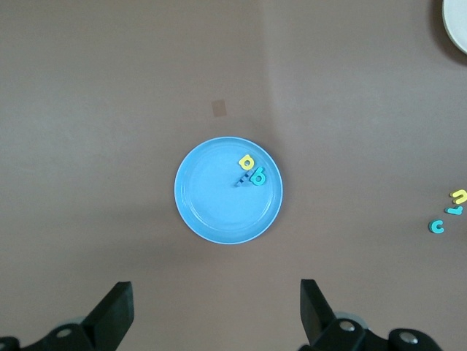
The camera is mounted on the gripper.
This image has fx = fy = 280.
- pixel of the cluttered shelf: can't see any cluttered shelf
